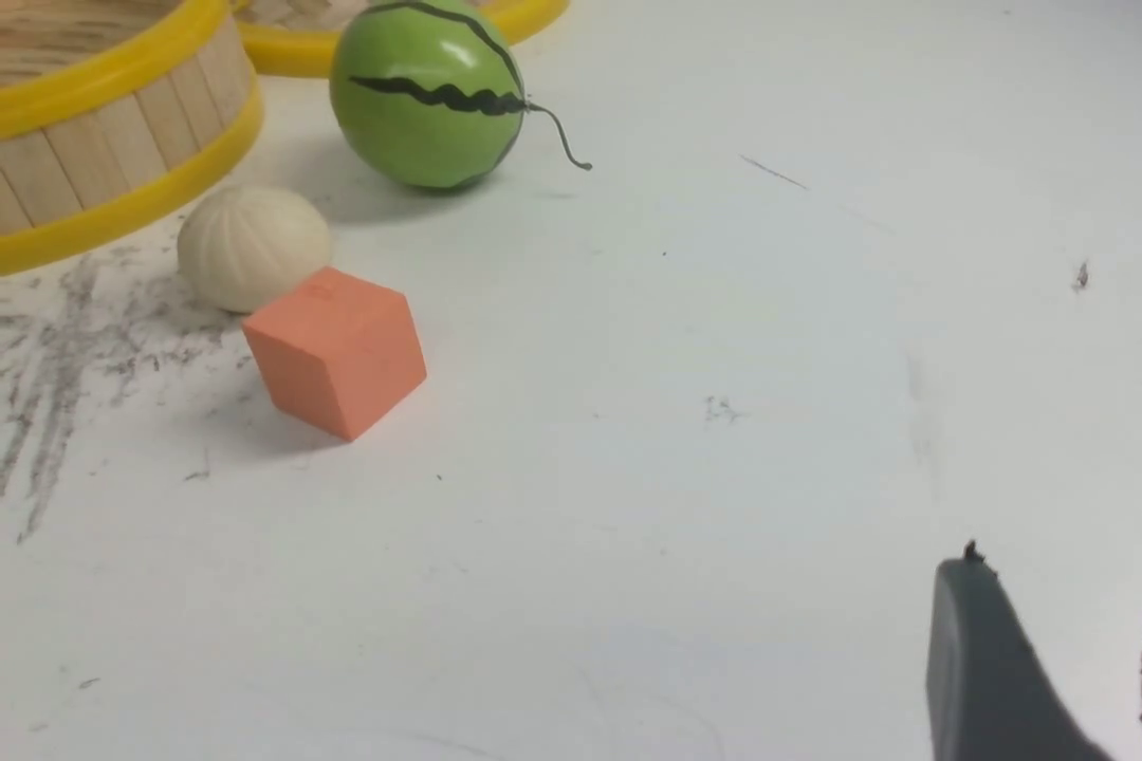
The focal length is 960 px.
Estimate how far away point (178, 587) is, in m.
0.262
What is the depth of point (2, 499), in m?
0.288
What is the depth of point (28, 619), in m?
0.256
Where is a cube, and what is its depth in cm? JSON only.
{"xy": [331, 336], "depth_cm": 28.4}
